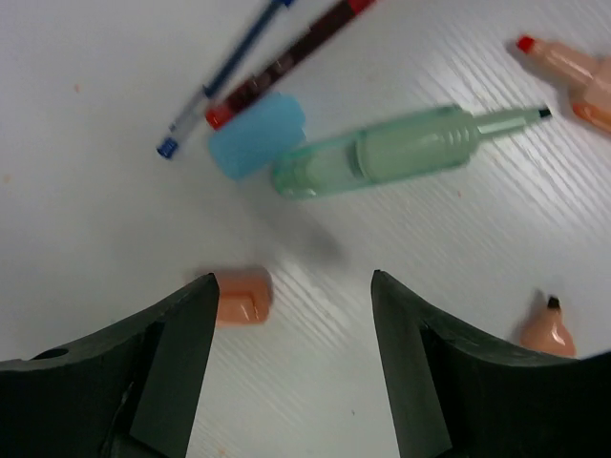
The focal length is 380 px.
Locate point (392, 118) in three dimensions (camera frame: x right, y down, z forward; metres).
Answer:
(0.037, -0.049, 0.162)

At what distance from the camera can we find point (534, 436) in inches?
1.92

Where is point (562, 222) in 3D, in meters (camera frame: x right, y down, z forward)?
(0.114, -0.004, 0.167)

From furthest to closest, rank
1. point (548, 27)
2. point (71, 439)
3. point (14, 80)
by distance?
point (14, 80)
point (548, 27)
point (71, 439)

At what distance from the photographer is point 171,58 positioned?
164 mm

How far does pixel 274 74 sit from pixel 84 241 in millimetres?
128

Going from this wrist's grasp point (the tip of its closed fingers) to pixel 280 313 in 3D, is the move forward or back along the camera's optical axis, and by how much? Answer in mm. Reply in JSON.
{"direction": "forward", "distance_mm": 44}

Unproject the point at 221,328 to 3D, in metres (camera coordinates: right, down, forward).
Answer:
(-0.045, 0.051, 0.198)

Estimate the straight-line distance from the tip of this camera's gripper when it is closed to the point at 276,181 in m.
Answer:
0.046

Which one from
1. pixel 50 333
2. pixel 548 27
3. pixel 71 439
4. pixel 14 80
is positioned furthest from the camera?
pixel 50 333

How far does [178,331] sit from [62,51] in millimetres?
147

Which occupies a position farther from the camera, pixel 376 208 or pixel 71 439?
pixel 376 208

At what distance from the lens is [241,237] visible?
0.602 feet

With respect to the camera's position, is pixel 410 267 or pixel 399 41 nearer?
pixel 399 41

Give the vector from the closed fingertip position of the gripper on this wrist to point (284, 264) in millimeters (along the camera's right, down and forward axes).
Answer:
(-6, -3, 36)

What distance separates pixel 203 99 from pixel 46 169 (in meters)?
0.089

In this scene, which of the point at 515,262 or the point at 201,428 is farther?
the point at 201,428

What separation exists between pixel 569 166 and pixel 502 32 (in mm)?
63

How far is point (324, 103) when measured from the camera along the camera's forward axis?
0.537ft

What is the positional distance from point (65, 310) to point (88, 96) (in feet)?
0.376

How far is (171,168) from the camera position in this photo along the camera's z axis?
0.583 ft

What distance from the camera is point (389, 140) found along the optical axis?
154 mm

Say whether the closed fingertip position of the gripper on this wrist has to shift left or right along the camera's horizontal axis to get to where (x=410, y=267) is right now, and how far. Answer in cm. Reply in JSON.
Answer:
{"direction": "right", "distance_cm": 5.5}

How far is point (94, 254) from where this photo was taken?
194 millimetres

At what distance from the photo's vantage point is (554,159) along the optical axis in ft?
0.527

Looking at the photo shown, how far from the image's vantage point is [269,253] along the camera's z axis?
185mm

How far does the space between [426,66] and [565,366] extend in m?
0.143
